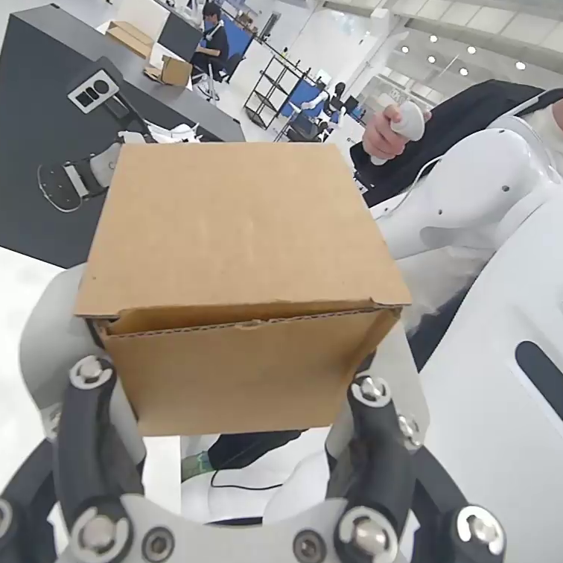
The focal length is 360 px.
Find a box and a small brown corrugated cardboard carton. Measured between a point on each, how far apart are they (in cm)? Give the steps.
Box: at (173, 71), depth ≈ 119.3 cm
Small brown corrugated cardboard carton: at (240, 286), depth ≈ 8.4 cm
Offset across the image ≈ 80.1 cm
Depth offset = 119.3 - 8.4 = 110.9 cm
Total distance = √(offset across the image² + depth offset²) = √(80.1² + 110.9²) = 136.8 cm
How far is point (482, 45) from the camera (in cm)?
515.9
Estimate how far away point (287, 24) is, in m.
6.771
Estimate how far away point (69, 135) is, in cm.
104.8
